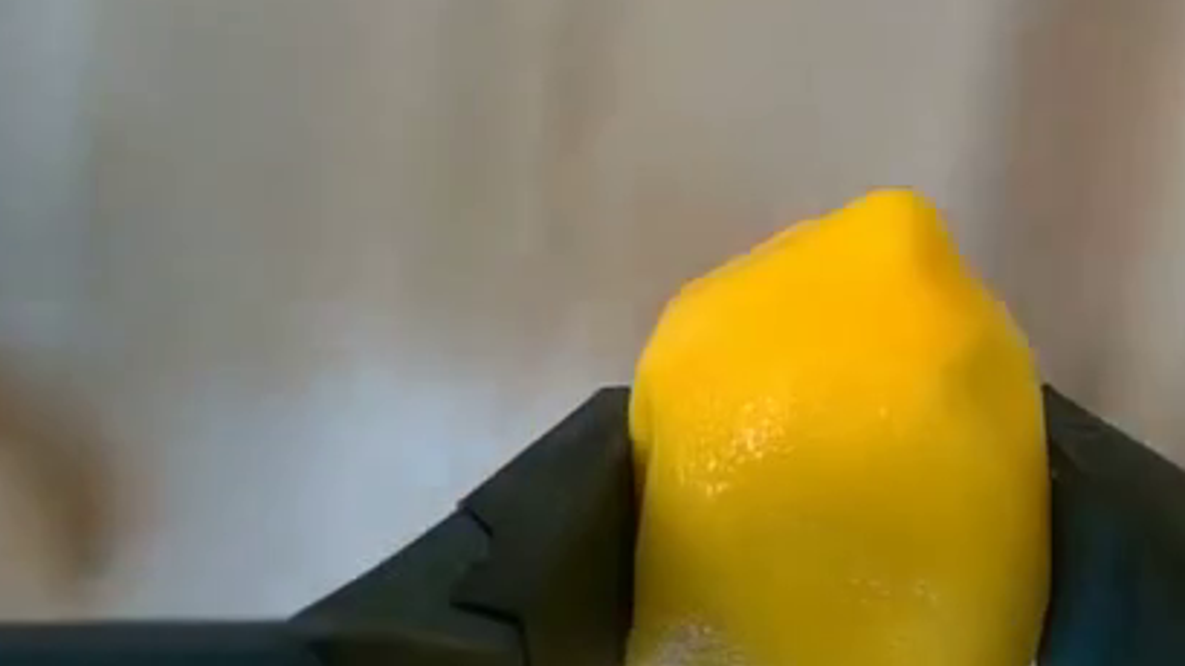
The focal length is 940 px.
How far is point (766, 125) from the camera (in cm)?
15.7
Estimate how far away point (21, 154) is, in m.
0.132
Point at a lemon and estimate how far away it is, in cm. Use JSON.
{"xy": [832, 398], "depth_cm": 8.3}
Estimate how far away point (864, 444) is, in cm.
8.2
